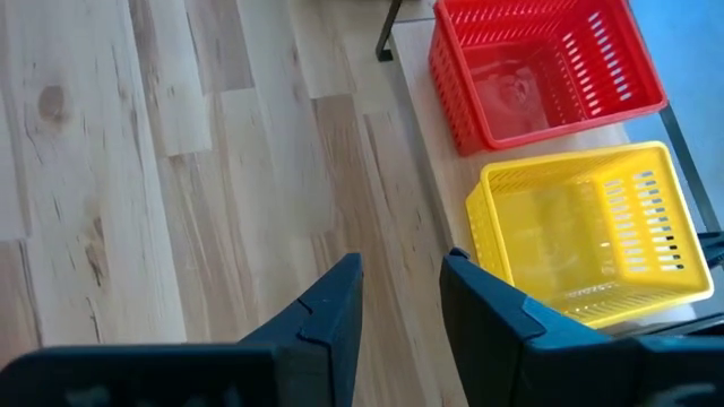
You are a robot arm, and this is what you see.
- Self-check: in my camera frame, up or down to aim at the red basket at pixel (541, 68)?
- Up, as the camera sees it.
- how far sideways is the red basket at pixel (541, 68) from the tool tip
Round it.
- Probably 0.15 m to the right.
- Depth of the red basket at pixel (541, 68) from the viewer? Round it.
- Its depth is about 0.35 m.
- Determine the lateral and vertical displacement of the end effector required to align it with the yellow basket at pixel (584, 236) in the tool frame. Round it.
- It's 0.18 m to the right and 0.08 m down in the gripper's frame.
